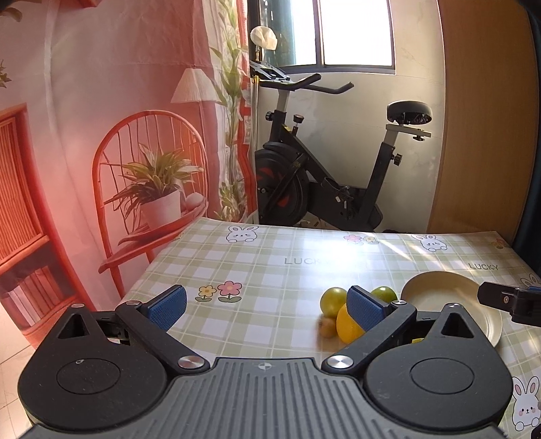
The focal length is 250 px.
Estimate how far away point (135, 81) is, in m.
0.504
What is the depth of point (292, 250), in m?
0.512
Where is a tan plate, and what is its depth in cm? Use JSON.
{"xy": [429, 290], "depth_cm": 35.8}
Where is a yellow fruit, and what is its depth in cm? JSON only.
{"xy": [333, 299], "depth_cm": 32.7}
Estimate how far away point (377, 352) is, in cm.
6.5
